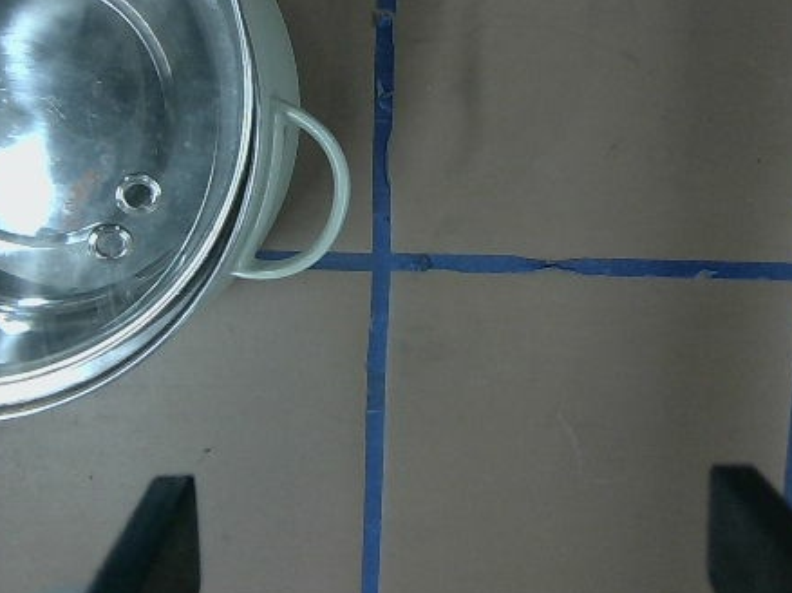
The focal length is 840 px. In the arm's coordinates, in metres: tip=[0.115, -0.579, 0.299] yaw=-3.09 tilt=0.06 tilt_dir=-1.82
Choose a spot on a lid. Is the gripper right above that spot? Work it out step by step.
Lid: pixel (29, 67)
Where the gripper would land: (402, 268)
Error right in the picture: about -0.181 m
Error up in the picture: about 0.108 m
Picture right, in the arm's axes = (cos(yaw), sin(yaw)) = (cos(-3.09), sin(-3.09)) = (-0.999, -0.052)
Picture up, in the arm's axes = (-sin(yaw), cos(yaw)) = (0.052, -0.999)
Move = error right * picture right + error up * picture up = -0.181 * (-0.999, -0.052) + 0.108 * (0.052, -0.999) = (0.186, -0.098) m
Goal = tip + move = (0.115, -0.579) + (0.186, -0.098) = (0.301, -0.677) m
Length of the move = sqrt(0.186^2 + (-0.098)^2) = 0.210 m
Lined up (within 0.02 m)? 0.210 >= 0.02, so no
